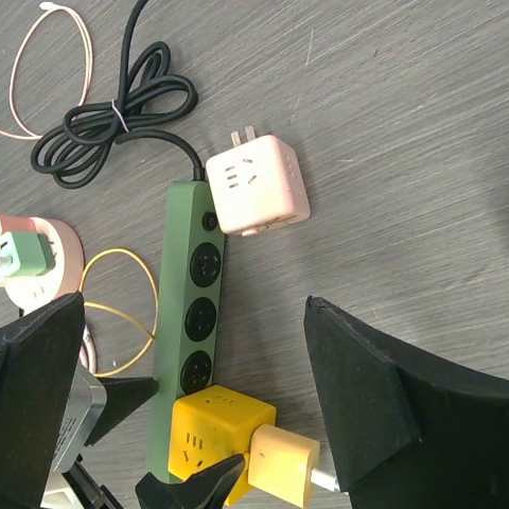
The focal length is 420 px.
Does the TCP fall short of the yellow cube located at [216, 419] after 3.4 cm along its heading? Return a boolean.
false
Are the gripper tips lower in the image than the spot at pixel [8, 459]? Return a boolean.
false
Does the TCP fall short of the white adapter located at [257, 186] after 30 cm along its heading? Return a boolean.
false
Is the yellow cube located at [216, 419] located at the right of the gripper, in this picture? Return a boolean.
true
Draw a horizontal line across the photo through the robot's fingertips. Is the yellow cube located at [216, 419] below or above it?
below
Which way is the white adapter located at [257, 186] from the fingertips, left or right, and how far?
1.7 in right
